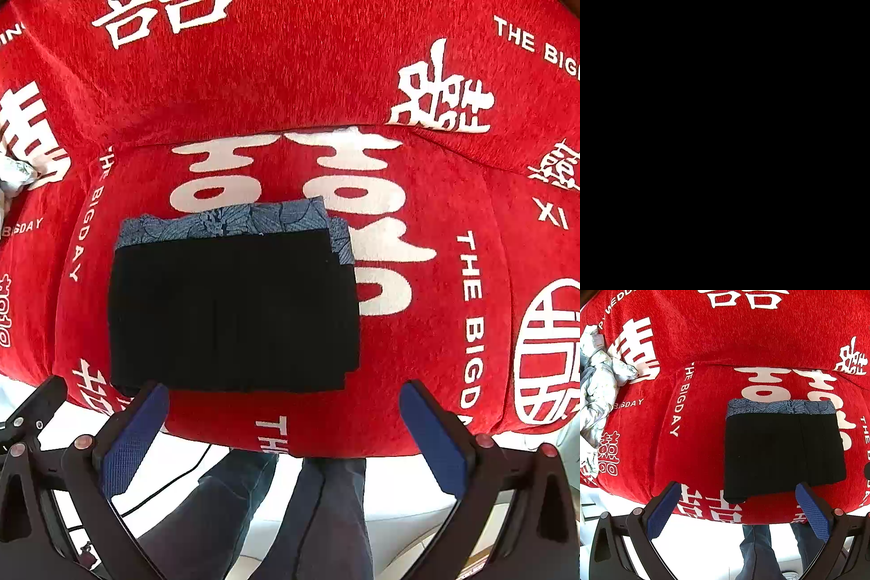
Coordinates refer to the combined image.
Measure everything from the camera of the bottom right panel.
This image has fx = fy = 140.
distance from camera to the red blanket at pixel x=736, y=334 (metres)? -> Around 0.325m.
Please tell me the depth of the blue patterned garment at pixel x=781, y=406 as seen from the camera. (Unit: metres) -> Around 0.271m.
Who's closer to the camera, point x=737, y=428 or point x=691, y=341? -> Point x=737, y=428.
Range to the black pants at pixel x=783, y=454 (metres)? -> Around 0.248m.
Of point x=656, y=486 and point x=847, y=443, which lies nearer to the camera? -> Point x=847, y=443.
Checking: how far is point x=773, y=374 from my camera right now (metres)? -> Around 0.396m.
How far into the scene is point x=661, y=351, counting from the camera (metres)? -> Around 0.422m.
